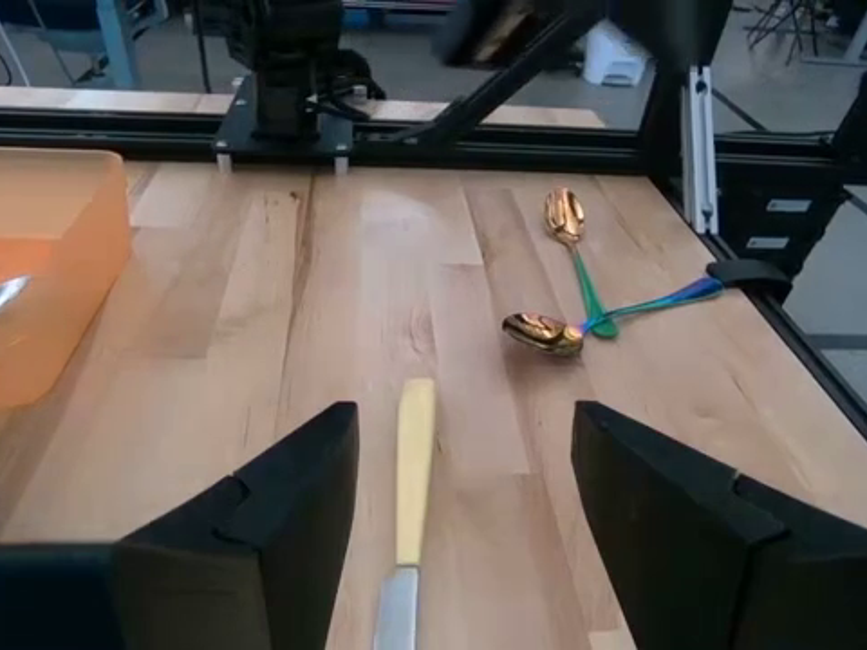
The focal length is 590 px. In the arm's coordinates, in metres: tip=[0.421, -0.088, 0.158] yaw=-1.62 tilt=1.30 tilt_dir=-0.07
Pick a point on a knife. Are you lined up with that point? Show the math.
Knife: at (410, 473)
Going straight down, the gripper lands: below the image
Error right in the image: about -0.002 m
Error up in the image: about 0.115 m
Image right, in the arm's axes = (cos(yaw), sin(yaw)) = (cos(-1.62), sin(-1.62)) = (-0.049, -0.999)
Image up, in the arm's axes = (-sin(yaw), cos(yaw)) = (0.999, -0.049)
Move = error right * image right + error up * image up = -0.002 * (-0.049, -0.999) + 0.115 * (0.999, -0.049) = (0.115, -0.004) m
Target = tip + move = (0.421, -0.088) + (0.115, -0.004) = (0.536, -0.092) m
Length of the move = sqrt(0.115^2 + (-0.004)^2) = 0.115 m
Lined up (within 0.02 m)? 0.115 >= 0.02, so no
